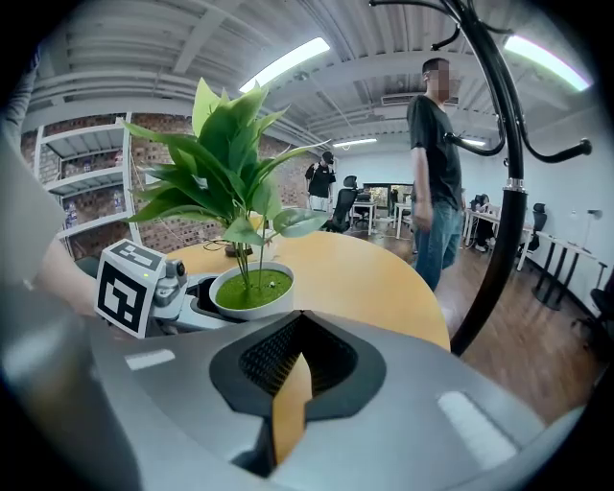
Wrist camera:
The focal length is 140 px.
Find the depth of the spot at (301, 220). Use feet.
0.6
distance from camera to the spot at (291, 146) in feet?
11.3
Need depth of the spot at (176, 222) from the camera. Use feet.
5.6
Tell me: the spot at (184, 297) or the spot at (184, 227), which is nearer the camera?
spot at (184, 297)
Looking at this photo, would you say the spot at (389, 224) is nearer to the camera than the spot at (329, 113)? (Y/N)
N.
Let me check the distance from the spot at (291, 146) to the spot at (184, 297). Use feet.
13.8
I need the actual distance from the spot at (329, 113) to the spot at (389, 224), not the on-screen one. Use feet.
12.1
